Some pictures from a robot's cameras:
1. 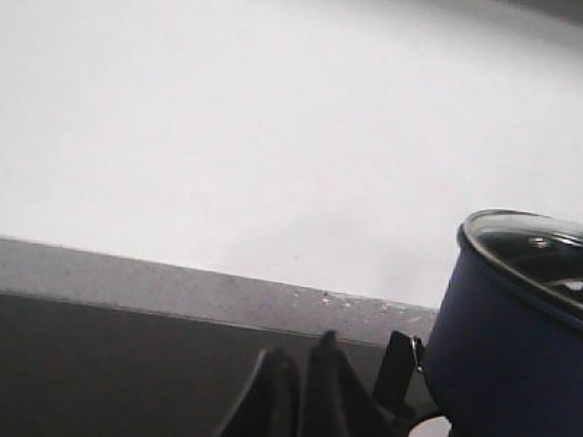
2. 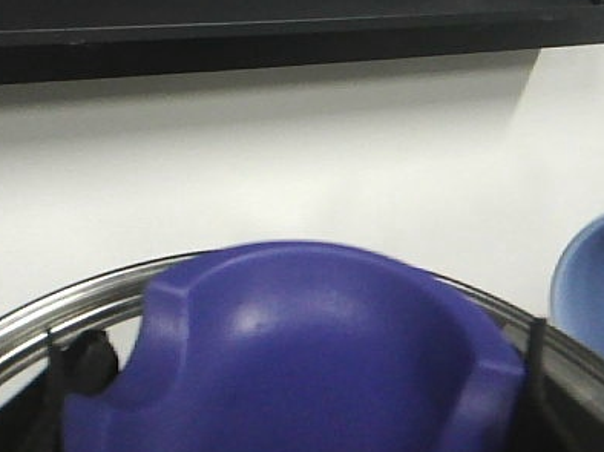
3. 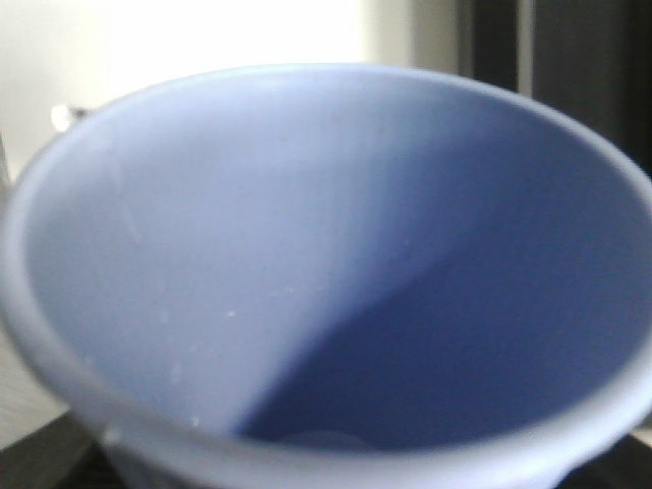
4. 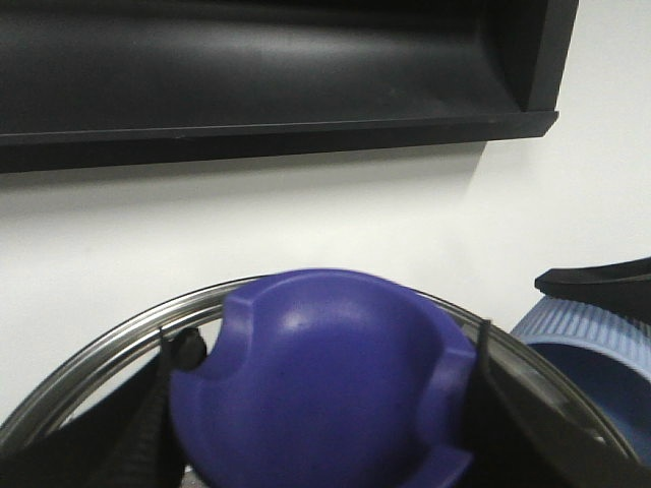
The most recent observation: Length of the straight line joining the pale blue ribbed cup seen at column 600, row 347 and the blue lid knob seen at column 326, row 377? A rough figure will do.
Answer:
Around 15 centimeters.
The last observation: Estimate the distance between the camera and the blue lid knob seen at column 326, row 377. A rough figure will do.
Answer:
Around 11 centimeters.
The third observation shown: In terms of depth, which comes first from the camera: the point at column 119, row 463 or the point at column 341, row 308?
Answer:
The point at column 119, row 463.
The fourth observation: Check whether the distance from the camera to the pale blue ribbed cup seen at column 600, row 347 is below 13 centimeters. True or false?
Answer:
False.
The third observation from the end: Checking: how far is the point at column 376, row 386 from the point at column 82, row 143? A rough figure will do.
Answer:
Around 31 centimeters.
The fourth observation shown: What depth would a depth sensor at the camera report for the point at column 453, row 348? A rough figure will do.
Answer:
Around 10 centimeters.
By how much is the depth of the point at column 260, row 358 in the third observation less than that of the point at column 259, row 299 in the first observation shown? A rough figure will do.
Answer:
46 centimeters.
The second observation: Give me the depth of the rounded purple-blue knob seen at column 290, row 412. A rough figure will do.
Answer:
Around 11 centimeters.
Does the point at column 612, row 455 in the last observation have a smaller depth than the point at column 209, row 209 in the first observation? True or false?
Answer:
True.
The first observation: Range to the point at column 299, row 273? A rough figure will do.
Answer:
Around 62 centimeters.
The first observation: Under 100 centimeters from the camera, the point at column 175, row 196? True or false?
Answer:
True.
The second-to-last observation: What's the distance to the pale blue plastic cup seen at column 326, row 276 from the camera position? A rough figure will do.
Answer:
Around 12 centimeters.
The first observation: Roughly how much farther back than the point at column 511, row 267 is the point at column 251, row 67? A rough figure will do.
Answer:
Around 23 centimeters.
